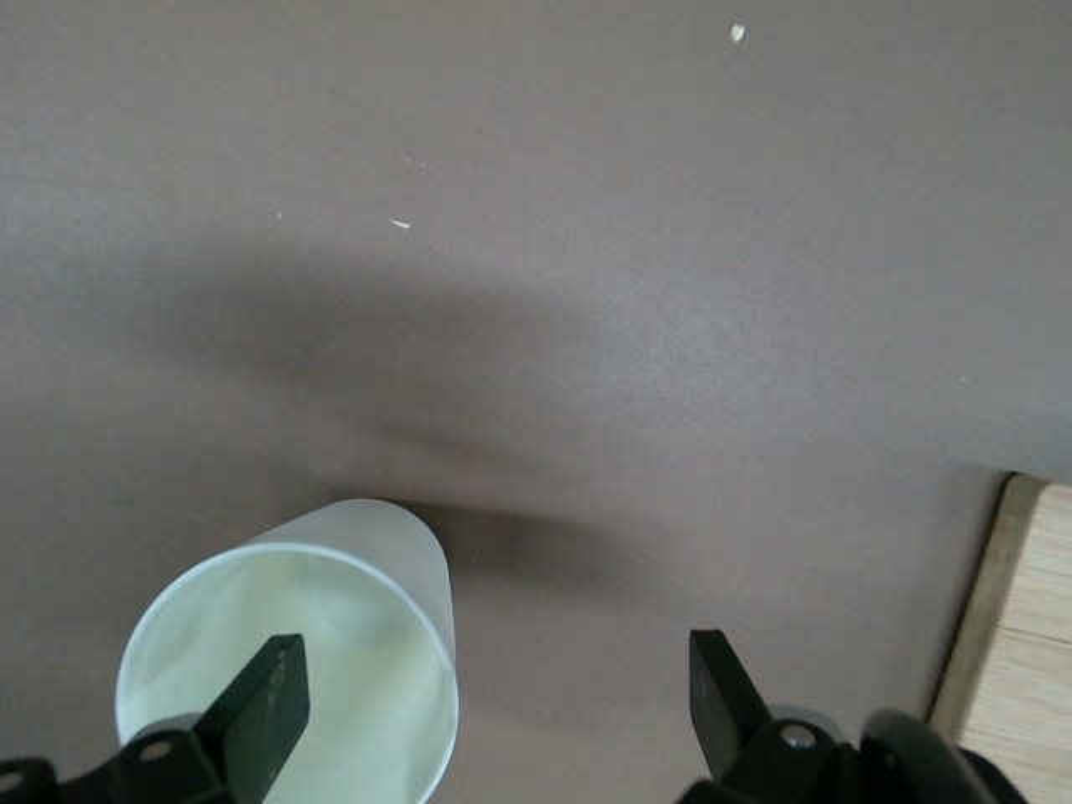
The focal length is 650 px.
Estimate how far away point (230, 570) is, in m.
0.166
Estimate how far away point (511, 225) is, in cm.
21.3
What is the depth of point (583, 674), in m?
0.229
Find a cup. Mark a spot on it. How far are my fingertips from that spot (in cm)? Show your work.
Where the fingertips would meet: pixel (497, 640), depth ≈ 16.4 cm
Cup: pixel (225, 603), depth ≈ 17.1 cm
Forward = object depth − fingertip depth = 17.1 − 16.4 = 0.7 cm
Right of the fingertips ≈ -7.3 cm
Down from the fingertips ≈ -0.7 cm
Total distance = √(forward² + right² + down²) = √(0.7² + (-7.3)² + (-0.7)²) = 7.4 cm
